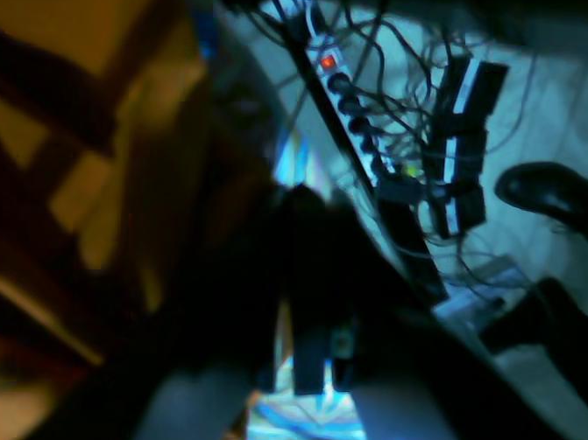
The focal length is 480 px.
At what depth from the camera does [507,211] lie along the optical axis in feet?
3.598

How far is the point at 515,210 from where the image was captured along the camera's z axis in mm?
1093

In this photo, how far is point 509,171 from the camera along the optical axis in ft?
3.357

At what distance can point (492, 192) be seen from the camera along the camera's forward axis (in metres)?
1.049

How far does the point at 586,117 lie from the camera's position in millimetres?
980

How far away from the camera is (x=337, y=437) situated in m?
0.212
